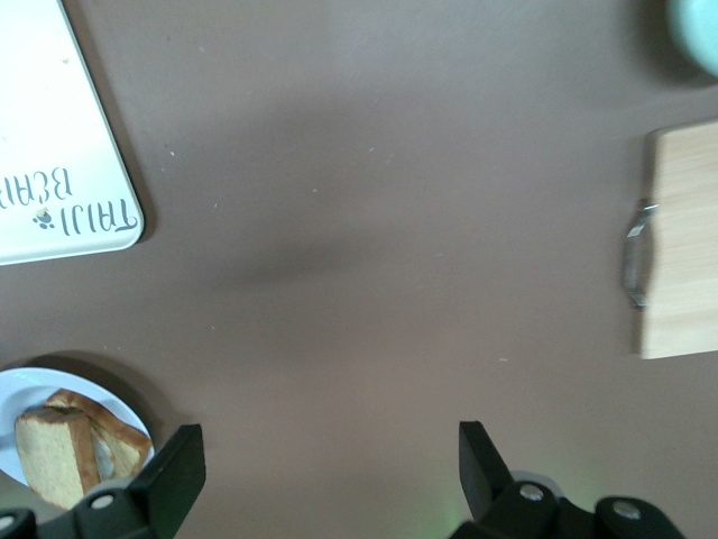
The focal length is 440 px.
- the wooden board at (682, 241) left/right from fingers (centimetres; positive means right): 31
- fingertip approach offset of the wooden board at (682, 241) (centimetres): 24
